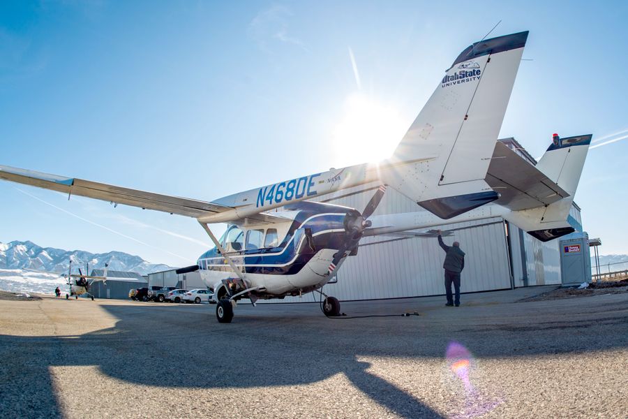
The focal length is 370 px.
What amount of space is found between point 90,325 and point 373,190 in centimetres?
1768

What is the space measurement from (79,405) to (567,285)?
1778cm

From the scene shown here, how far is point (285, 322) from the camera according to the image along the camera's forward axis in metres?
8.84

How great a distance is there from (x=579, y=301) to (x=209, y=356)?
851cm

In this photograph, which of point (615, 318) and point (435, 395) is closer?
point (435, 395)

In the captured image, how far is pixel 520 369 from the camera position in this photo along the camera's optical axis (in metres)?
3.06

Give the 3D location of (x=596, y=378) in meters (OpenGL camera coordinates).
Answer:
(2.01, -1.20, -2.62)

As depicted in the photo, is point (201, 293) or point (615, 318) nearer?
point (615, 318)

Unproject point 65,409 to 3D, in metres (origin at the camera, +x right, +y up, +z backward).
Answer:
(-1.63, -1.31, -2.41)

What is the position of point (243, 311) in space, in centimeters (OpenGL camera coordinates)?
(-277, -401, -1455)

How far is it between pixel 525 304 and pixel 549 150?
15.7ft

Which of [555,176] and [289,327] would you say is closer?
[289,327]

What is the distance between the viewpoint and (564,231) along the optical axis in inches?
394

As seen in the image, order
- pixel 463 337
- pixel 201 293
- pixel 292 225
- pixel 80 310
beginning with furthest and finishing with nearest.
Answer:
pixel 201 293 → pixel 80 310 → pixel 292 225 → pixel 463 337

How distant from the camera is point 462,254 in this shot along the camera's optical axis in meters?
11.4

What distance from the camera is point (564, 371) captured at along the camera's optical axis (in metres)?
2.89

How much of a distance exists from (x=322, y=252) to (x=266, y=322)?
2.19 m

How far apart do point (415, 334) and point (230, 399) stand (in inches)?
137

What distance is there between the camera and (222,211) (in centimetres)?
950

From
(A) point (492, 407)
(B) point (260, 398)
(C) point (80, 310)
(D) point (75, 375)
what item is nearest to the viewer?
(A) point (492, 407)

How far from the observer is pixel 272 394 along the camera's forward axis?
8.98 ft

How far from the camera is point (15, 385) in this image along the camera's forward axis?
290cm

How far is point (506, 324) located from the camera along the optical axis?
18.5ft
